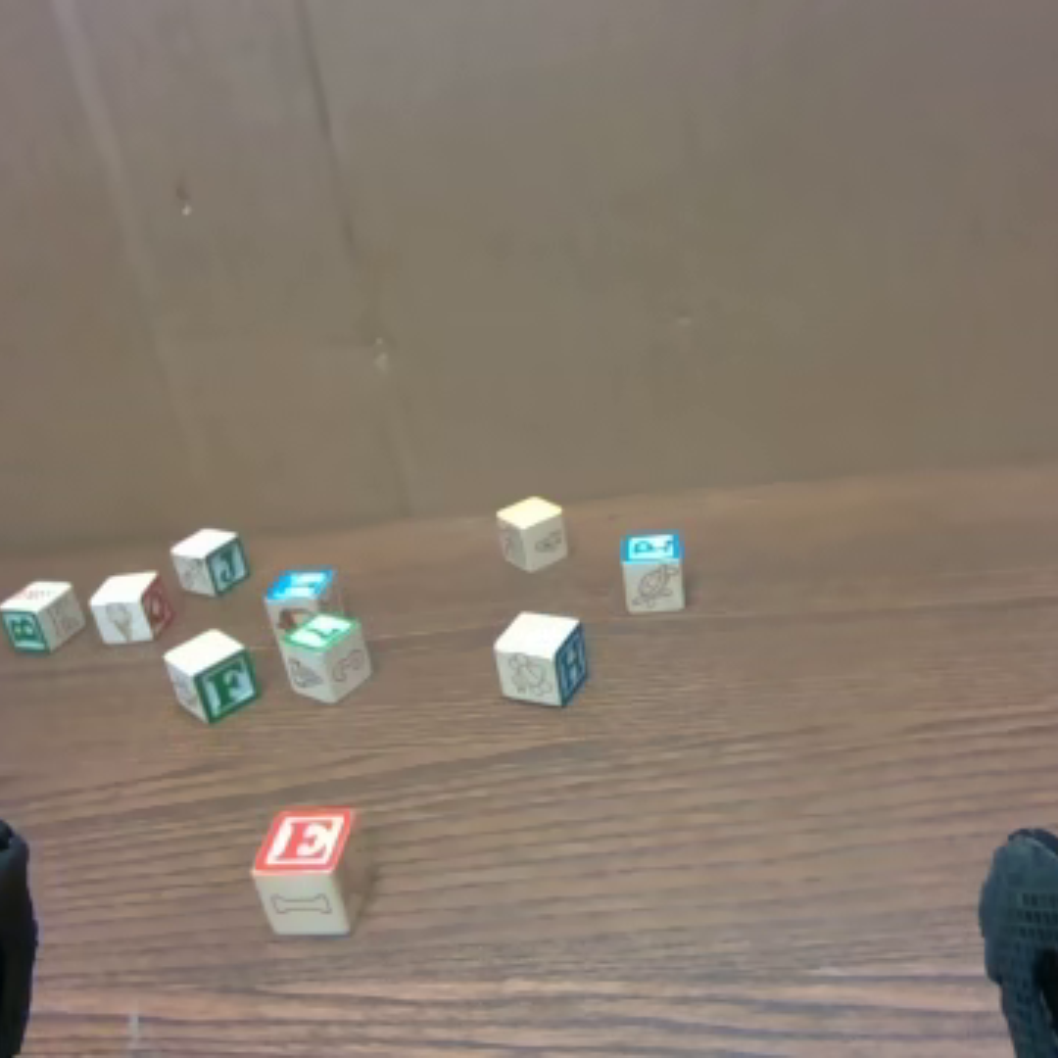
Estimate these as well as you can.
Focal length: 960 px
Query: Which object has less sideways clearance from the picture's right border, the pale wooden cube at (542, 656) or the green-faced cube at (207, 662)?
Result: The pale wooden cube.
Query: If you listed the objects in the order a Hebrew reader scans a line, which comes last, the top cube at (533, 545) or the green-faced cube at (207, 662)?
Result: The green-faced cube.
